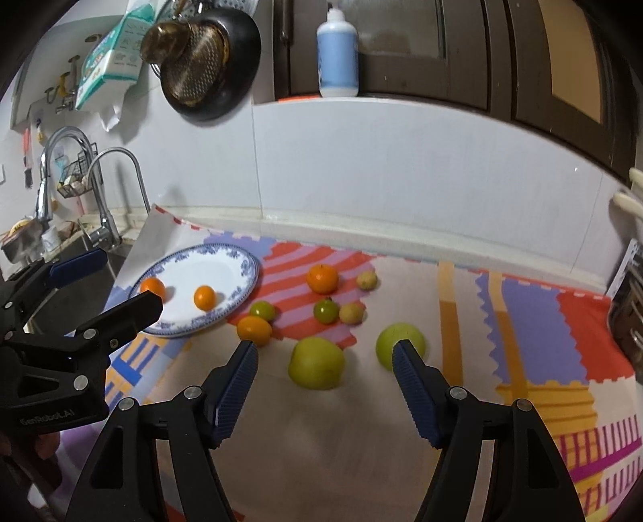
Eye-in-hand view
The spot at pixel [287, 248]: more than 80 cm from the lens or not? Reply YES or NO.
NO
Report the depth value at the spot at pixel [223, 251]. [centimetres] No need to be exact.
The spot at pixel [223, 251] sits about 41 cm away.
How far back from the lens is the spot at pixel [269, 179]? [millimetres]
Estimated at 389 mm.
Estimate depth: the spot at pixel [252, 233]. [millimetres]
445 mm, roughly.
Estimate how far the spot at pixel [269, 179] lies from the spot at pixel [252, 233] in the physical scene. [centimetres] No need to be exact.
The distance is about 11 cm.
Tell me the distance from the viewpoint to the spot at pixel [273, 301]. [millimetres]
I'd say 317 mm.
